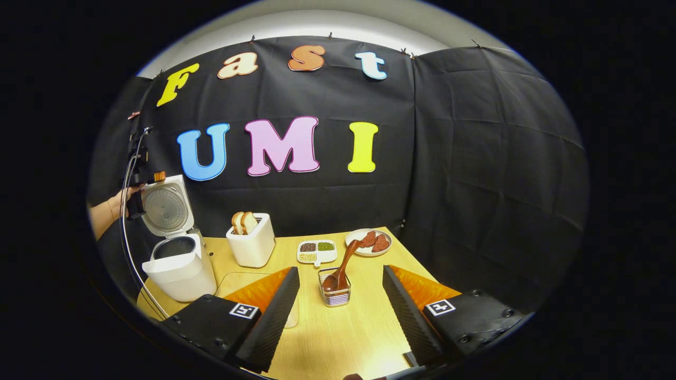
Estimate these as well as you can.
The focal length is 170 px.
Is the spot at pixel (341,271) farther from the camera than the spot at pixel (277,185), or is it the other way around?
Answer: The spot at pixel (277,185), by depth.
Could you estimate how far the spot at pixel (405,246) is from the camera? A rough figure will do.
Answer: The spot at pixel (405,246) sits about 99 cm away.
Could you work out the distance between the spot at pixel (277,185) and the spot at pixel (341,271)? A rough figure will do.
Answer: Looks like 58 cm.
